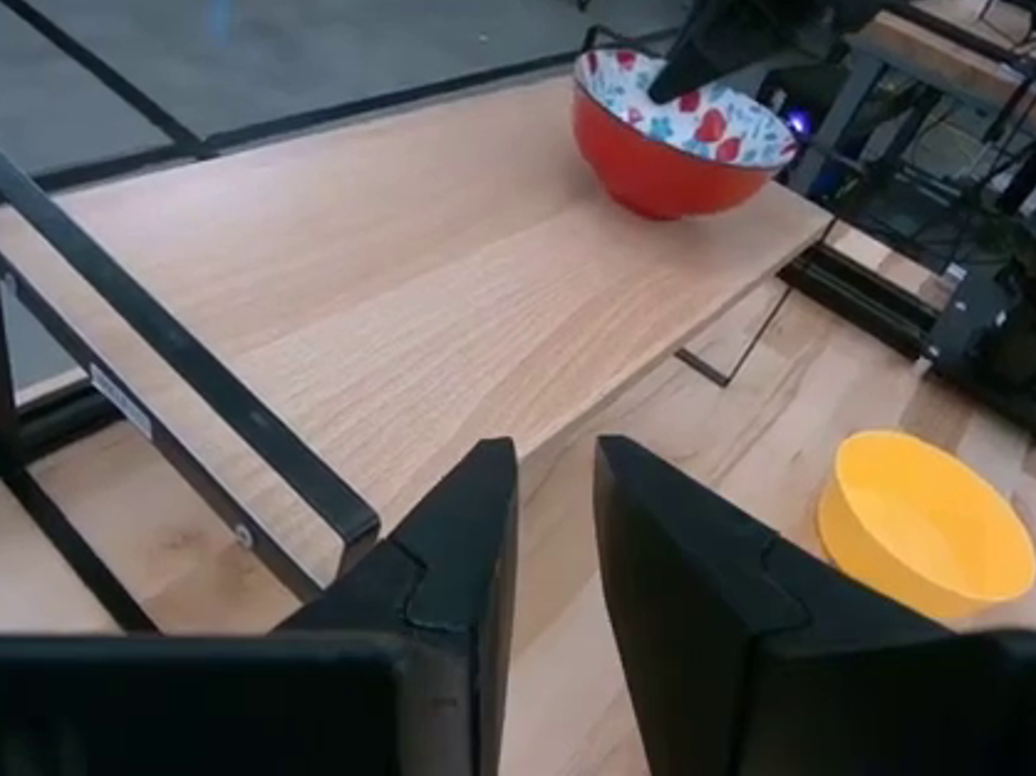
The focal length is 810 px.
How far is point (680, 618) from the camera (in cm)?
7.4
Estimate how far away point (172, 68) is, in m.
2.56
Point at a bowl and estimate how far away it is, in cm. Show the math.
Pixel: (685, 157)
Endpoints: (574, 107), (766, 182)
Span in the image = √((766 - 574)² + (182 - 107)²) = 206 px
Actual span ≈ 9.8 cm
Distance = focal length × actual span / span in the image = 810 × 9.8 / 206 = 38.5 cm
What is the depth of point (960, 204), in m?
2.79
